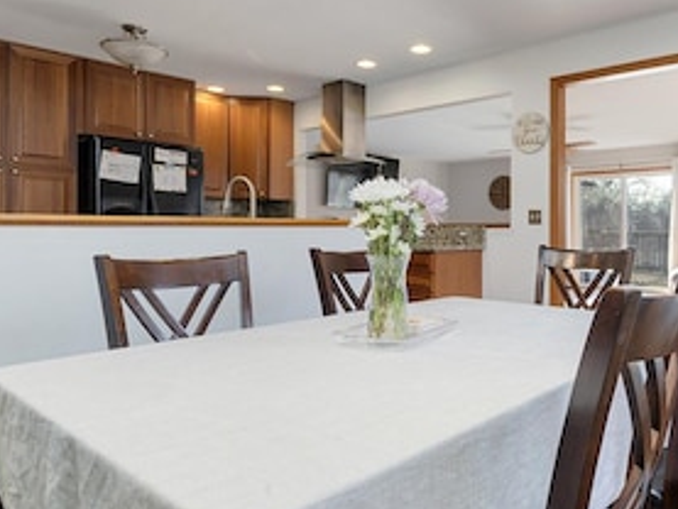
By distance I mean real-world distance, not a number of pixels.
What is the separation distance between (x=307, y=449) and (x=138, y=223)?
170cm

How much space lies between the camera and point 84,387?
1.14 metres

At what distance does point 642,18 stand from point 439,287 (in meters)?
2.45

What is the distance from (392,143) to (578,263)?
18.1ft

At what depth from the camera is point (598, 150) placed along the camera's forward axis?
791 cm

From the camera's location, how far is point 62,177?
178 inches

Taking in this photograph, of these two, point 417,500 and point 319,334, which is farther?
point 319,334

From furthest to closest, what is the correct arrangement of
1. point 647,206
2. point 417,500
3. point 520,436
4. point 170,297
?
point 647,206
point 170,297
point 520,436
point 417,500

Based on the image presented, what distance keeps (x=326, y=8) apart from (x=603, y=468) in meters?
3.05

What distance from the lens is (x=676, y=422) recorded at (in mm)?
1136

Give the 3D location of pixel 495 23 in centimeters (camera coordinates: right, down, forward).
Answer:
(99, -143, 351)

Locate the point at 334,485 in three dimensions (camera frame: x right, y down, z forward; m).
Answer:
(0.00, 0.25, 0.66)

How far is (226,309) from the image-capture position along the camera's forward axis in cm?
246

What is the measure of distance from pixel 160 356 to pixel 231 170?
177 inches

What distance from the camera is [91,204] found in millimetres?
4351

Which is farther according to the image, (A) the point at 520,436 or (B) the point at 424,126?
(B) the point at 424,126

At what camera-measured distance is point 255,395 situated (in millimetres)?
1042

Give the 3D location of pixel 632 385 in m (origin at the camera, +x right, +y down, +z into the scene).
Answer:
(0.42, 0.19, 0.79)

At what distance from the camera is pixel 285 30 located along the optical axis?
387 cm

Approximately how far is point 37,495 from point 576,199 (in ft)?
28.1

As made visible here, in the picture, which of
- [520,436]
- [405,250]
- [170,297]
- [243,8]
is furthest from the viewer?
[243,8]

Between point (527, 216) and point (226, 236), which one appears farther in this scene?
point (527, 216)

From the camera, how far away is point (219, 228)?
2.53 meters
